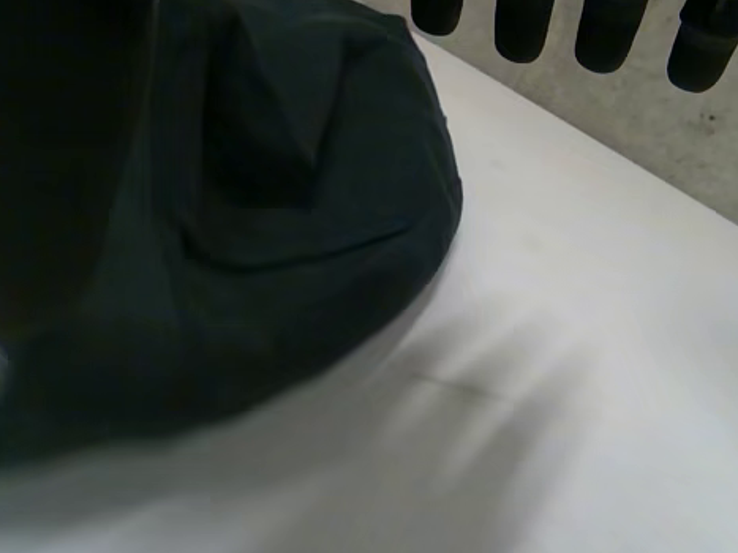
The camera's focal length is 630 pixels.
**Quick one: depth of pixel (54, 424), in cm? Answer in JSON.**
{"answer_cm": 19}

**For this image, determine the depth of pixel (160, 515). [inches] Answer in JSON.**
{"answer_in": 7}

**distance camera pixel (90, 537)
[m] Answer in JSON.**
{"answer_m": 0.16}

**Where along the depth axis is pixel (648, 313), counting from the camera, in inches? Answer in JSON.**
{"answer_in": 15}

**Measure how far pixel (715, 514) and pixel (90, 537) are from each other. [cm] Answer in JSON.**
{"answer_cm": 23}

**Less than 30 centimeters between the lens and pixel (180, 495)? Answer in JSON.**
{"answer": true}

